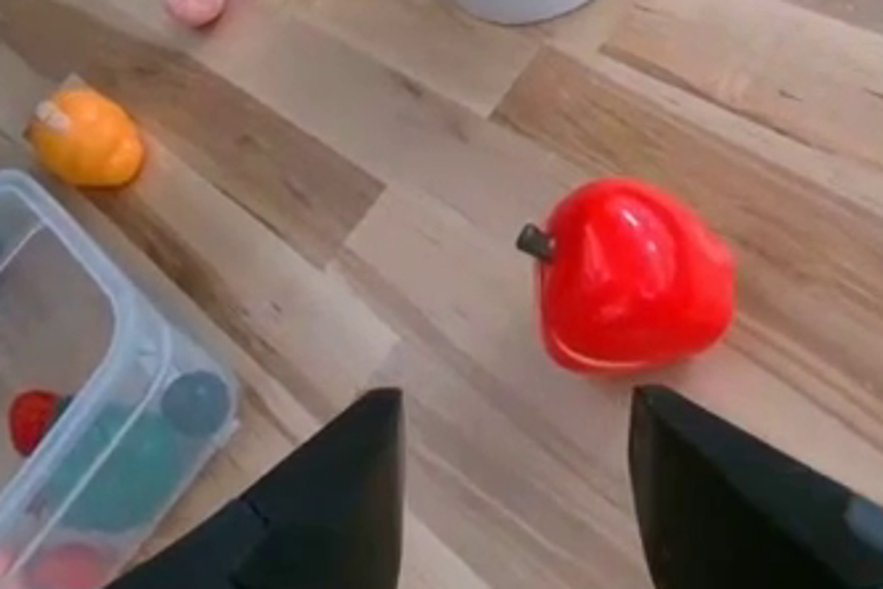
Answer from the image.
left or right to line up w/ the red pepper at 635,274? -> Right.
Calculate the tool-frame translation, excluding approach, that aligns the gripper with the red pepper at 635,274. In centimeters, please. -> 4cm right; 3cm down.
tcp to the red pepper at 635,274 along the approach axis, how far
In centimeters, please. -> 13cm.
